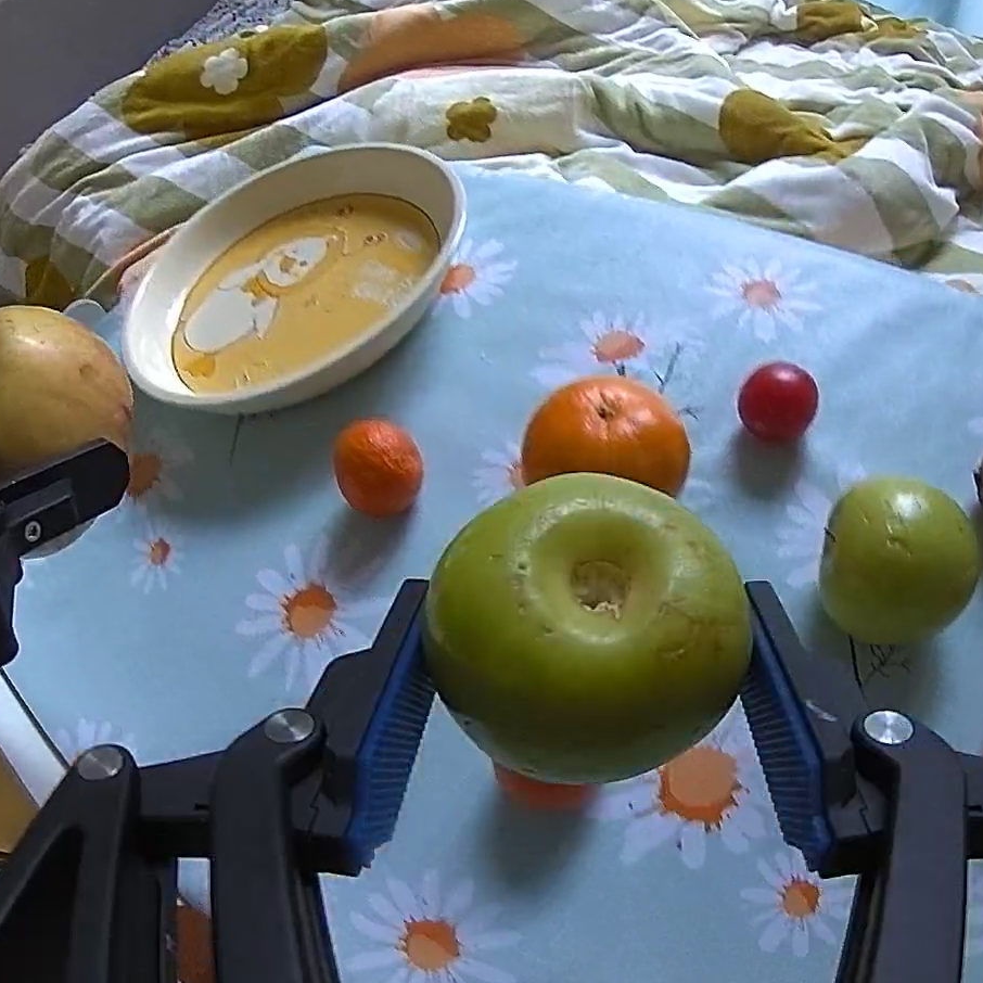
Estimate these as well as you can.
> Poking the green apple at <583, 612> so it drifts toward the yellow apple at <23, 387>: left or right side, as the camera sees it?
right
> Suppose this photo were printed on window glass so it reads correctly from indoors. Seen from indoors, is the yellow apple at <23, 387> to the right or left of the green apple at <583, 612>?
left
